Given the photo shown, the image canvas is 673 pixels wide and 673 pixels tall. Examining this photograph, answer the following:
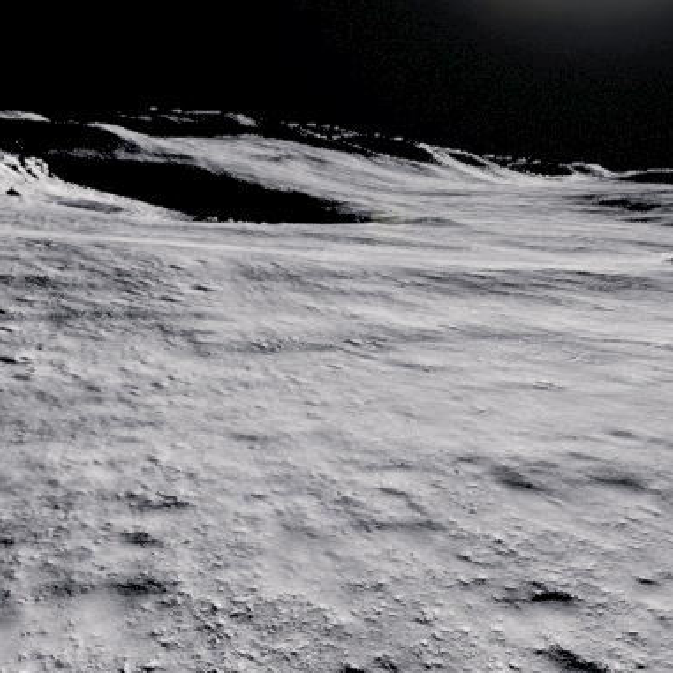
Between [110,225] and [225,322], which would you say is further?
[110,225]

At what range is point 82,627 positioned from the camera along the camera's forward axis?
21.4 ft

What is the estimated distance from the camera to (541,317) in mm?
28924

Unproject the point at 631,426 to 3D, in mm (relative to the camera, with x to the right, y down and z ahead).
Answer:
(6741, 2076, 12934)

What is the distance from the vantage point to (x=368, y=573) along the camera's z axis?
24.7 feet

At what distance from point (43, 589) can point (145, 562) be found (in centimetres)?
126

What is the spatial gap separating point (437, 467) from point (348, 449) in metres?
1.87

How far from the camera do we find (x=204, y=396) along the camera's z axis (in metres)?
15.2

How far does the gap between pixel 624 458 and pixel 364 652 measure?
743cm

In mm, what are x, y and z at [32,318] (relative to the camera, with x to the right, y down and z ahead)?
(-12115, -676, 22510)

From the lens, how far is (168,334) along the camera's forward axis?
2152 cm

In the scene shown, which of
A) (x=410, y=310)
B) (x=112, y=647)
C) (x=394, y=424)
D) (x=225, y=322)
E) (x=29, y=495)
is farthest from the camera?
(x=410, y=310)

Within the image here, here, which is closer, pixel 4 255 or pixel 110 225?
pixel 4 255

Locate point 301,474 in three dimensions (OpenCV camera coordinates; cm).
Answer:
(-66, 257, 1049)

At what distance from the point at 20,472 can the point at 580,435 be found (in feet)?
37.4

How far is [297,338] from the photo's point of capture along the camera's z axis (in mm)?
22060

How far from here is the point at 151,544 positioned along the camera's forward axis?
8199 millimetres

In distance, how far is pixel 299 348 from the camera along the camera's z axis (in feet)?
67.5

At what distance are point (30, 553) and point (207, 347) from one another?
12528 millimetres

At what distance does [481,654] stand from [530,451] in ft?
19.8

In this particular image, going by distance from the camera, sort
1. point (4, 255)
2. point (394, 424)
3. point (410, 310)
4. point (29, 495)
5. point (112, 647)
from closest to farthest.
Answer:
point (112, 647)
point (29, 495)
point (394, 424)
point (410, 310)
point (4, 255)

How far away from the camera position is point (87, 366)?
689 inches

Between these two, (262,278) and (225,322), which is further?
(262,278)
